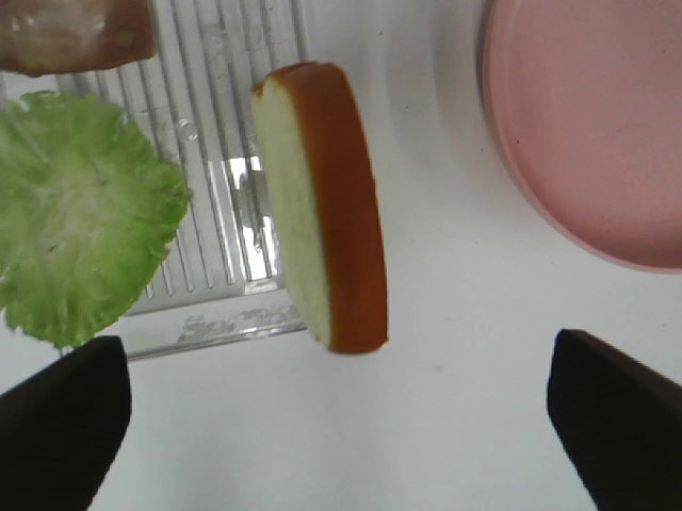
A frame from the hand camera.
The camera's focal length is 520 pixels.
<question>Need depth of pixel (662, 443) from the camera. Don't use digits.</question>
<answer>Eight centimetres.</answer>
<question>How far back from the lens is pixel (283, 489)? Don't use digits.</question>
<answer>Thirty-two centimetres.</answer>
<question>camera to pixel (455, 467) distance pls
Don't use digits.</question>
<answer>Thirty-two centimetres.</answer>
